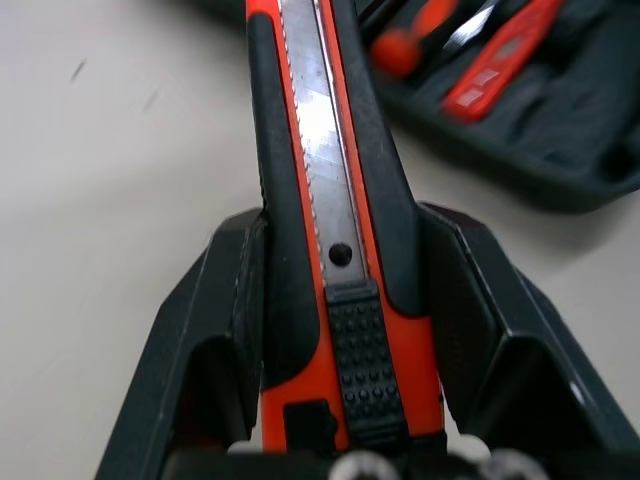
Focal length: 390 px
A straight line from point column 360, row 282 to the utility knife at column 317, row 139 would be 4 centimetres long.
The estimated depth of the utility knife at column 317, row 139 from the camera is 9 centimetres.
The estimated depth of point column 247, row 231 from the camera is 7 centimetres.
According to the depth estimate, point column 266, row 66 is 10 centimetres from the camera.
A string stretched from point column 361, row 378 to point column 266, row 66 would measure 8 centimetres.
